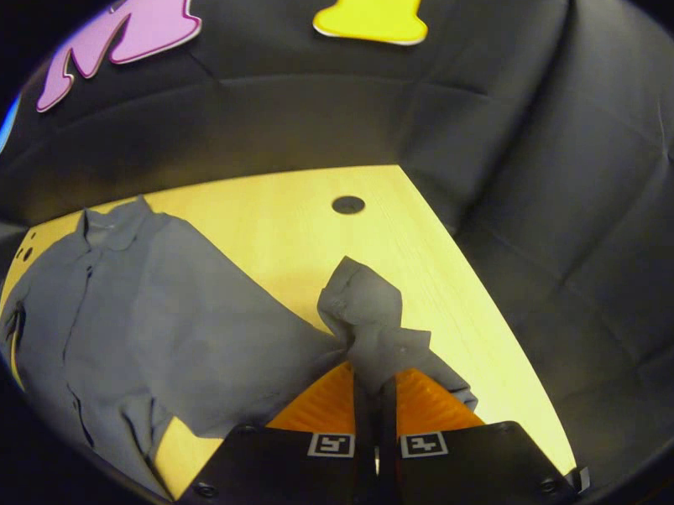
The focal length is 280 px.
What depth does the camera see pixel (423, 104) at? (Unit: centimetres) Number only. 38.9
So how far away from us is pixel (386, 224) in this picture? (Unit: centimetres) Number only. 38.9
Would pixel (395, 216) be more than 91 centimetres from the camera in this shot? no
